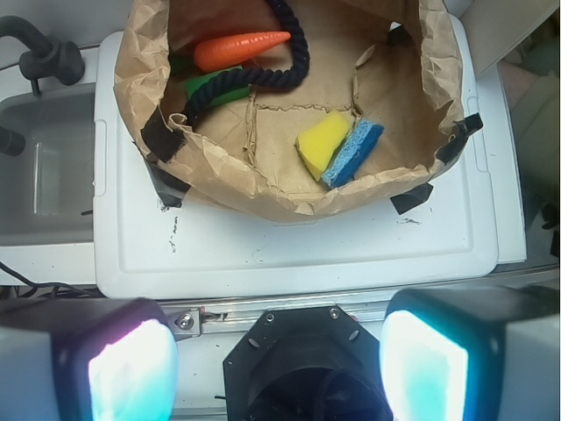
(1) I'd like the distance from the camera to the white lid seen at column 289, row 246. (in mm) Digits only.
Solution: 291
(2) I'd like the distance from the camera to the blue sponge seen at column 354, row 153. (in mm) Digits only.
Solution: 262
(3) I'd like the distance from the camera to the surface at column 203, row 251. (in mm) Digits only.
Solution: 292
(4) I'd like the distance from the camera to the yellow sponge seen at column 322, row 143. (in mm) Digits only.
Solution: 275
